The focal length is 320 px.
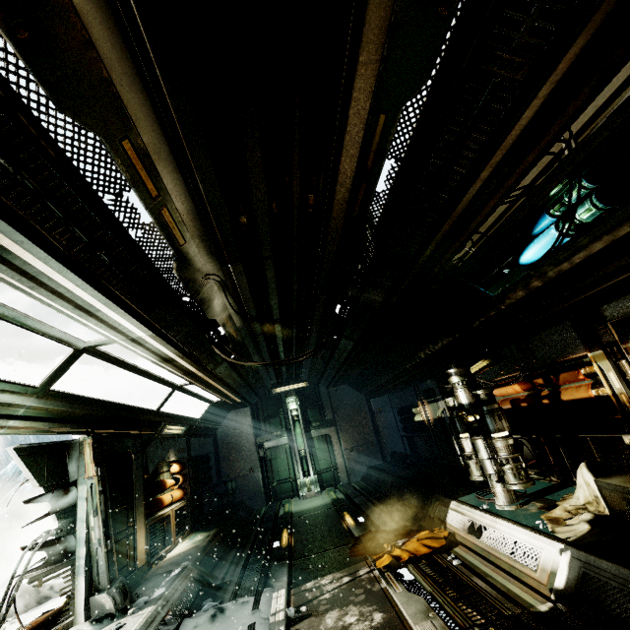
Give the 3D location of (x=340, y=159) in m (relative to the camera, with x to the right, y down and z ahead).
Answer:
(0.25, -1.53, 3.11)

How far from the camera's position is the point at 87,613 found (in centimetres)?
466

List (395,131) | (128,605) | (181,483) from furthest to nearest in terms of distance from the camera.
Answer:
(181,483) → (128,605) → (395,131)

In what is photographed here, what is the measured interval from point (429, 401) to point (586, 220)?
8089 millimetres

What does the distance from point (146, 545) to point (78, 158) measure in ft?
24.0

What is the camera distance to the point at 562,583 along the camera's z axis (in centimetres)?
352

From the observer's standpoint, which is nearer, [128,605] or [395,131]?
[395,131]

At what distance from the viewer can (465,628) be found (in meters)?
3.41

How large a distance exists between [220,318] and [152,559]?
224 inches

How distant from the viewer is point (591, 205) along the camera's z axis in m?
3.57

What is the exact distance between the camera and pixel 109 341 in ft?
13.9

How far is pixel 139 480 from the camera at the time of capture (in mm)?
6617

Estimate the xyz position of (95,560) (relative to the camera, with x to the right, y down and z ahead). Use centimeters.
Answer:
(-337, 378, 485)

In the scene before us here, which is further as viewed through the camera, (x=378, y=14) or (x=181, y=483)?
(x=181, y=483)

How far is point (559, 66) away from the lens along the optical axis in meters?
1.95

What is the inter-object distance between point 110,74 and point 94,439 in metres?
5.49

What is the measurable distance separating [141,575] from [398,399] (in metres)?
10.3

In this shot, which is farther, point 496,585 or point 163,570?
point 163,570

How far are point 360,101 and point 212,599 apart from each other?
25.3ft

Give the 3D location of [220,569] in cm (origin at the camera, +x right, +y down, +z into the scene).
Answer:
(-206, 559, 692)

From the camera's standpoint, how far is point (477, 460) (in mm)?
5664

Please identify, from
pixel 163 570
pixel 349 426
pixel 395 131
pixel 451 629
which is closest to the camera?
pixel 395 131

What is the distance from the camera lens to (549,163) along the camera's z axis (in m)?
3.73
